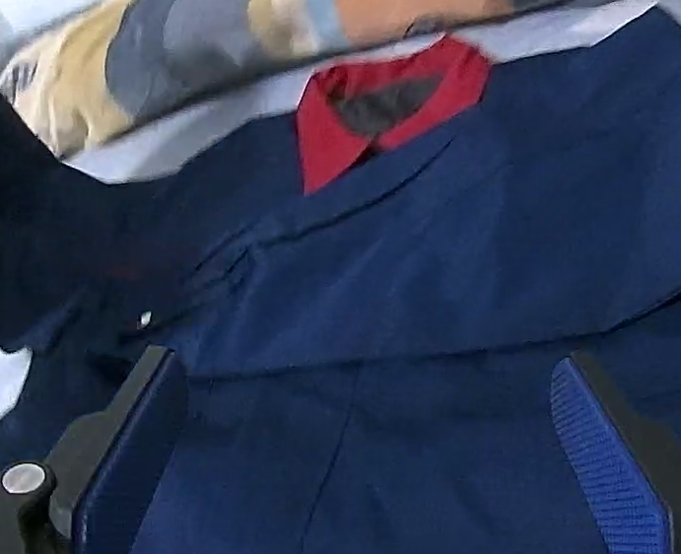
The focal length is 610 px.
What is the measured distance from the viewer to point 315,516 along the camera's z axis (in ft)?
0.855

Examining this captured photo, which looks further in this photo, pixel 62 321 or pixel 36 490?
pixel 62 321

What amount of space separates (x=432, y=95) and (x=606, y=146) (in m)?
0.169

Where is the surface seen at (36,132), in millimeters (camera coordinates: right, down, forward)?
(-406, -180, 720)

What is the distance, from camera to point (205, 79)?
0.620 m

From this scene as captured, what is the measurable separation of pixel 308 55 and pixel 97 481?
1.840 ft

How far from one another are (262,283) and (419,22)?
11.90 inches

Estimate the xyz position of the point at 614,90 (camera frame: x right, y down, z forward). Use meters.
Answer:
(0.170, -0.111, 0.335)

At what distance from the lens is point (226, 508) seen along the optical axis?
27.8 centimetres

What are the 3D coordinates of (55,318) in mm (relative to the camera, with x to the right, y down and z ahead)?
(-216, 37, 428)

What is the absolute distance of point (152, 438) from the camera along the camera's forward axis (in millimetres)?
96

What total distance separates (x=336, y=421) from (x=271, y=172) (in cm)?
24.2

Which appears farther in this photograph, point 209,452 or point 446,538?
point 209,452

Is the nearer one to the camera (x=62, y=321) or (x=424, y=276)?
(x=424, y=276)

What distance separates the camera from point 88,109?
0.683 metres

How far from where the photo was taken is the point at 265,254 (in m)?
0.392

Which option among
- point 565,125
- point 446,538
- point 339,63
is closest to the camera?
point 446,538

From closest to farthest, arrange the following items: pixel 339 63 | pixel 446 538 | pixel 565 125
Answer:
pixel 446 538
pixel 565 125
pixel 339 63

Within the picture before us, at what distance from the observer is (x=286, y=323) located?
340mm

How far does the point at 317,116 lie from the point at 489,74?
5.72 inches

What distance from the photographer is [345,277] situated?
347 mm

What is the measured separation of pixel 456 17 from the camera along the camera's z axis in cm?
50.3

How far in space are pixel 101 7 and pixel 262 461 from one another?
2.222 feet
